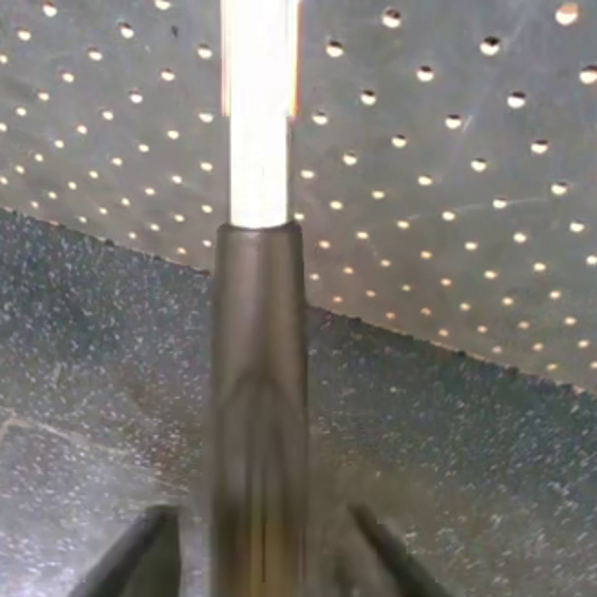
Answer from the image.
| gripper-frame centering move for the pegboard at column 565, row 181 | 0.09 meters right; 0.03 meters up |
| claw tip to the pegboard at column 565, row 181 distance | 0.14 meters |
